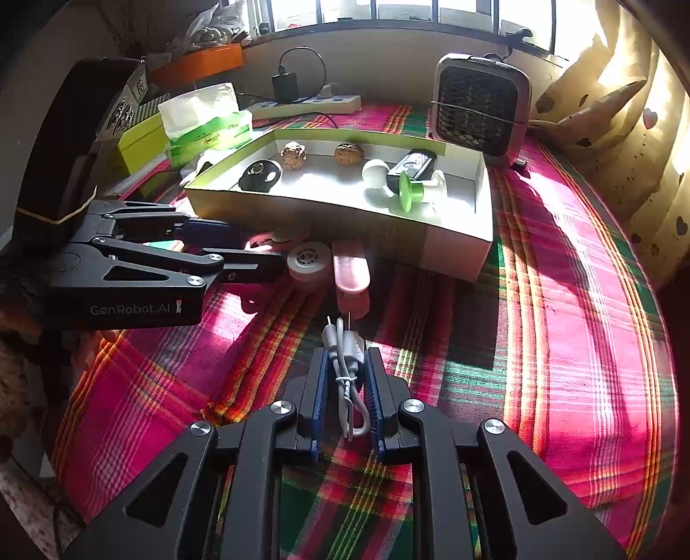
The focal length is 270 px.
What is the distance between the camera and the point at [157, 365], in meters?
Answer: 0.131 metres.
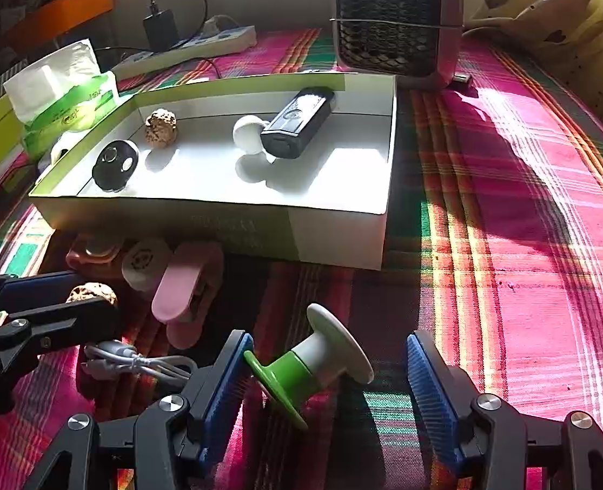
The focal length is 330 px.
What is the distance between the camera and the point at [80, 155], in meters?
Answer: 0.222 metres.
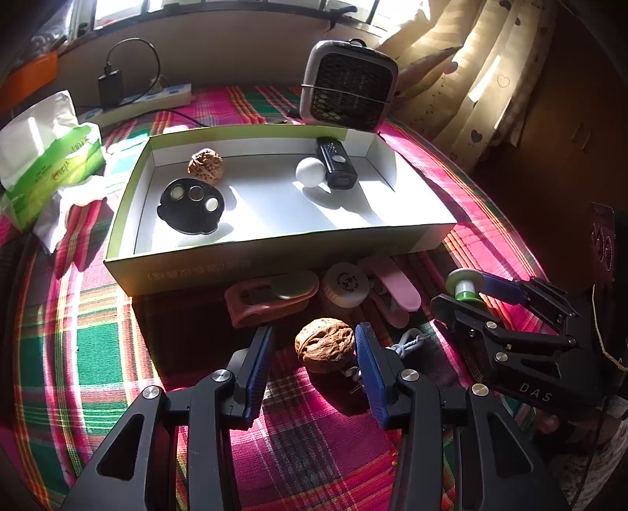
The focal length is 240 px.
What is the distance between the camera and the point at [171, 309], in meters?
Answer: 0.120 metres.
